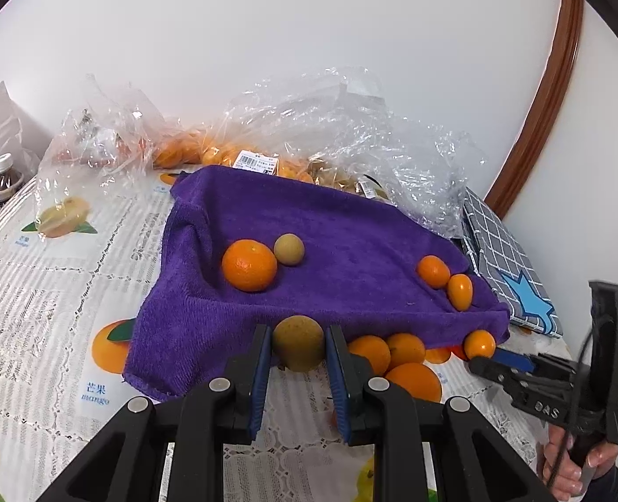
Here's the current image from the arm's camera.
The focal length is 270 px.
What is the true 3D distance from the small brownish-green fruit @ (288, 248) to the purple towel @ (337, 240)? (Unit: inches) Just the number. Answer: 3.7
What is the depth separation between the orange @ (249, 265) and the small brownish-green fruit @ (288, 248), the farther of the two? (Unit: inches) Just the number. Answer: 1.7
I want to know how far point (239, 250) is from the camera. (Unit: inches) Just the number. Answer: 7.4
Need to know the nearer one: the purple towel @ (337, 240) or the larger brownish-green fruit @ (298, 342). Answer: larger brownish-green fruit
How far is the orange @ (249, 265) from the larger brownish-green fruit @ (298, 342)? (Unit: inches) Just the number. Answer: 3.4
delta depth point (308, 212) vs point (286, 413)? (Unit: inches) Just the number. Answer: 7.9
How far off is point (282, 263) from whoever took this picture? (Unit: inches) Just the number. Answer: 9.1
What distance is point (440, 314) from the camera at? (Unit: inches) Just the number. Answer: 7.9
